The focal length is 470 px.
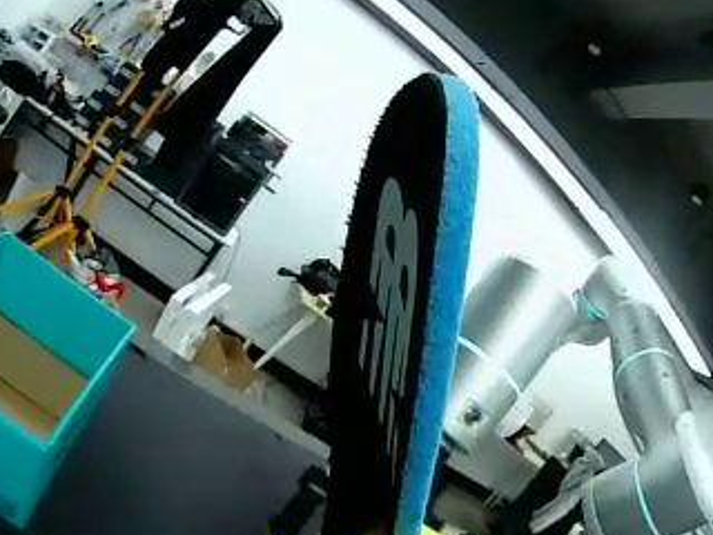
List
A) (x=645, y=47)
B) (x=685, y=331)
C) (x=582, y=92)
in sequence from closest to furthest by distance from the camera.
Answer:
(x=645, y=47) < (x=582, y=92) < (x=685, y=331)

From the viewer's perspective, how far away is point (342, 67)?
303.1 centimetres

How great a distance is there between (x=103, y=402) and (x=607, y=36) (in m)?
3.292

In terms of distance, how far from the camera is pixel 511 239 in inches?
137.92

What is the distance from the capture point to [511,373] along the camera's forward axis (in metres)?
0.393

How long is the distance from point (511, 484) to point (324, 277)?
277.9 cm

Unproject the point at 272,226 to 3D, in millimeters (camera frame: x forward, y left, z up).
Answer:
(3145, 563, 286)

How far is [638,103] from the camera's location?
2.385 metres

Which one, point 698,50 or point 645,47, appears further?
point 645,47

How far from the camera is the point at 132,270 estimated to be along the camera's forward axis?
10.027ft

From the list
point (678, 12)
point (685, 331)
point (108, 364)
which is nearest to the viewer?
point (108, 364)

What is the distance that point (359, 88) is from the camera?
3075 mm

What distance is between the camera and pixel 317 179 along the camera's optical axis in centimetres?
312.9

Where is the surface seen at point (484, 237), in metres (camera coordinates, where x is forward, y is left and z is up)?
(3.470, -0.958, 0.242)

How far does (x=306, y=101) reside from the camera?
119.19 inches

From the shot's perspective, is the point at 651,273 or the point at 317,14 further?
the point at 651,273

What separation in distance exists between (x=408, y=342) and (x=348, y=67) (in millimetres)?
3255

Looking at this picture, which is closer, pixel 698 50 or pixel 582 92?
pixel 698 50

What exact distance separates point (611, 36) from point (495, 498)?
409.8 centimetres

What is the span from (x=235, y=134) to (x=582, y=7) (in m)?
2.337

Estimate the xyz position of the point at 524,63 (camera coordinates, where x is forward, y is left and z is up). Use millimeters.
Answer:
(2807, -1066, 1406)

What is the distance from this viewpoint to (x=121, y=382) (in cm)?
78.1

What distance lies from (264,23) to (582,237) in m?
2.922
